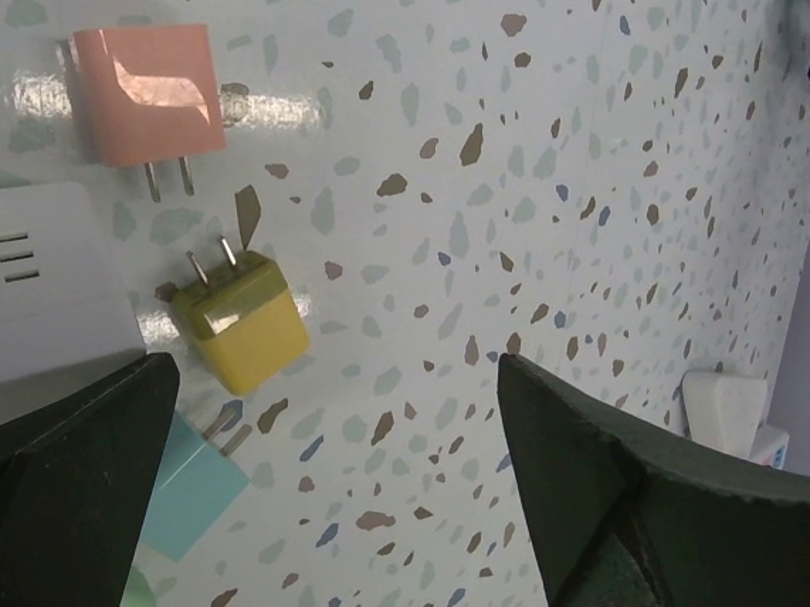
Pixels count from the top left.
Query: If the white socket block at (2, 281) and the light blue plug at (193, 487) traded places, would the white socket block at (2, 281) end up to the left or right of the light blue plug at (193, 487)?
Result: right
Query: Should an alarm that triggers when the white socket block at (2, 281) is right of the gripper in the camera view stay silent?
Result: yes
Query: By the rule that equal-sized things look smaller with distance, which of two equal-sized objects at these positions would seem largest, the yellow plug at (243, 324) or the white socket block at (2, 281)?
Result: the white socket block
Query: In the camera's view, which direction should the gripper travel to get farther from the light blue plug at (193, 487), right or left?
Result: right
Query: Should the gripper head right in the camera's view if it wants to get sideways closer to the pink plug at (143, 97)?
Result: no
